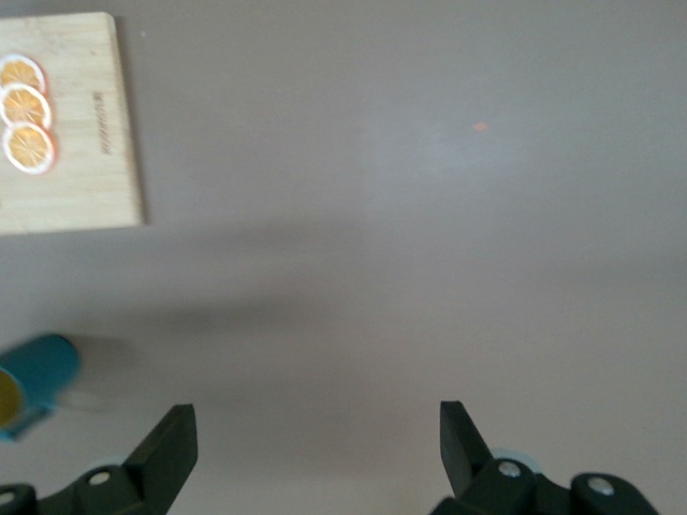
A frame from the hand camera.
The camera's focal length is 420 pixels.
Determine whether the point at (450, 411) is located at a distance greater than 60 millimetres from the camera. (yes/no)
Yes
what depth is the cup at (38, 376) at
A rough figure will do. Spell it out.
Four hundred sixty-six millimetres
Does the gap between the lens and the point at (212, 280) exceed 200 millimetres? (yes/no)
Yes
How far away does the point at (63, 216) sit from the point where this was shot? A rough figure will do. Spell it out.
Four hundred eighty-nine millimetres
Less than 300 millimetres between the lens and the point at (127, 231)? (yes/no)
No
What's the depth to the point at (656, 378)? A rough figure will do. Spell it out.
Five hundred eight millimetres
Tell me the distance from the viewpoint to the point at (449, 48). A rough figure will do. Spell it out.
Four hundred sixty-one millimetres
